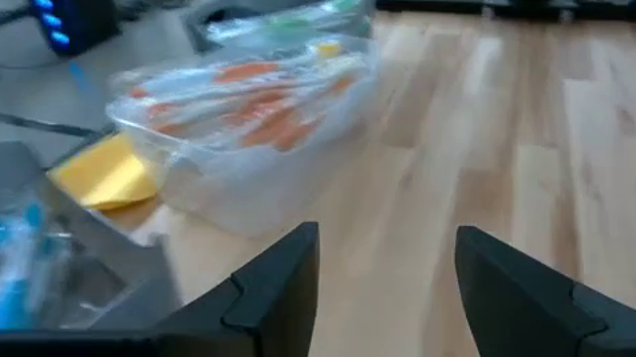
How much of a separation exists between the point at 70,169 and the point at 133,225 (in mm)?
87

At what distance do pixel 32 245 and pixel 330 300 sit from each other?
0.192 m

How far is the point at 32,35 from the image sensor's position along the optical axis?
3578 mm

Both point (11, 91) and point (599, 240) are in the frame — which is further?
point (11, 91)

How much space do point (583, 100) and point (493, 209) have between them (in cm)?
20.3

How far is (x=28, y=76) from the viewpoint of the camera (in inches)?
116.17

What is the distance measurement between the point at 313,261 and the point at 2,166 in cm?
30.1

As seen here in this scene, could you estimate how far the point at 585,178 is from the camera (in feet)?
1.069

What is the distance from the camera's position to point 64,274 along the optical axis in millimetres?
308

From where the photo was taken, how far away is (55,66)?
3.065 meters

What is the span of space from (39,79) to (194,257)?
10.443 feet

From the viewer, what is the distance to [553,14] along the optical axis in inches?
23.72

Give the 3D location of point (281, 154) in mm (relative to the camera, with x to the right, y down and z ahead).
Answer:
(-29, -20, 366)

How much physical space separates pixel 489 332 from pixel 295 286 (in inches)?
1.60

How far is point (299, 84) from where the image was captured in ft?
1.167

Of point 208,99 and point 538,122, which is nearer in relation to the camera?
point 208,99

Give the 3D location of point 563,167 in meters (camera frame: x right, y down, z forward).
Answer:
(0.201, -0.009, 0.340)

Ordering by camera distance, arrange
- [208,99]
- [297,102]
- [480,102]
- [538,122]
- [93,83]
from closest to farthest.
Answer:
[208,99] → [297,102] → [538,122] → [480,102] → [93,83]

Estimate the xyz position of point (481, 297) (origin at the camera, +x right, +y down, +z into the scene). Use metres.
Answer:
(0.034, 0.025, 0.088)

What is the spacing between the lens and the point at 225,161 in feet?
1.071

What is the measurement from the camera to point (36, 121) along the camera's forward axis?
2.419 m

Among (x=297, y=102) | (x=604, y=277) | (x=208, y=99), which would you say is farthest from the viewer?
(x=297, y=102)
